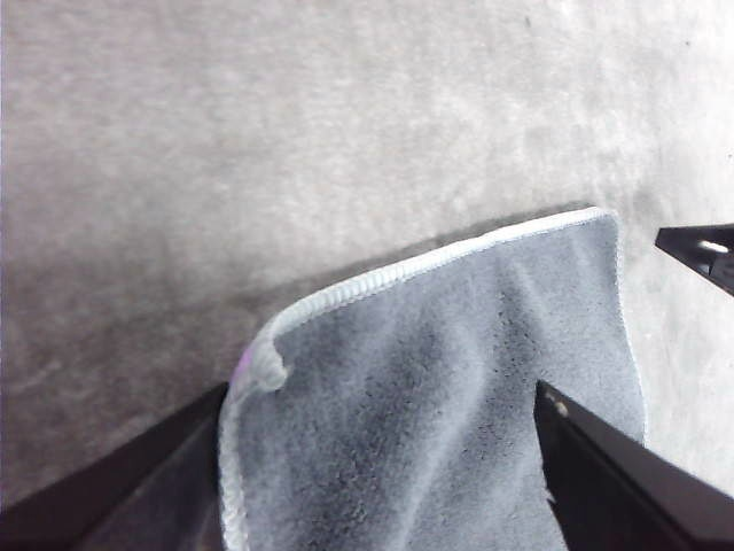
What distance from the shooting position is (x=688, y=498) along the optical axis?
78 millimetres

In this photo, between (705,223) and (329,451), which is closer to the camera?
(329,451)

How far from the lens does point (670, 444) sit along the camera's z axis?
1.020ft

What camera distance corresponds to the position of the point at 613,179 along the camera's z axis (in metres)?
0.275

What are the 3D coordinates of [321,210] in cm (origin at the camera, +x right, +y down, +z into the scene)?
(-1.7, -1.8, 14.8)

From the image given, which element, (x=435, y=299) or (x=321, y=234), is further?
(x=435, y=299)

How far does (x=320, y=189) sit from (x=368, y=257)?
0.084 ft

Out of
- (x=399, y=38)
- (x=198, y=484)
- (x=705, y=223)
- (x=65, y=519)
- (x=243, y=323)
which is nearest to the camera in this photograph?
(x=65, y=519)

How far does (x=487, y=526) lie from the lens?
188 mm

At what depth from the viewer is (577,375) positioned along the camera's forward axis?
0.777ft

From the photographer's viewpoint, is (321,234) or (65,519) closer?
(65,519)

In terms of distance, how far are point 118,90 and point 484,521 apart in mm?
175

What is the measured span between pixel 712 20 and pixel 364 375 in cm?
44.2

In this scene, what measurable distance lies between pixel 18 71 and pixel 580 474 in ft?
0.438

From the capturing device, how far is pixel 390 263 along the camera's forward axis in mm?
164

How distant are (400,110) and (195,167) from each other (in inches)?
2.94

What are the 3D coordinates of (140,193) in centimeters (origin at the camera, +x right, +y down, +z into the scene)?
(-5.3, -1.8, 11.6)

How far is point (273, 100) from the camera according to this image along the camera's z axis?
14.0 centimetres

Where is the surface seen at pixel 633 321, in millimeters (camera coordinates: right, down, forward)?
(136, 26, 284)

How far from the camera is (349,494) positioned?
142mm

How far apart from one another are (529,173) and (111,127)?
162mm

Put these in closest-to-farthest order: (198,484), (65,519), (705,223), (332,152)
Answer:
(65,519)
(198,484)
(332,152)
(705,223)

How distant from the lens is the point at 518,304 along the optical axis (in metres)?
0.209
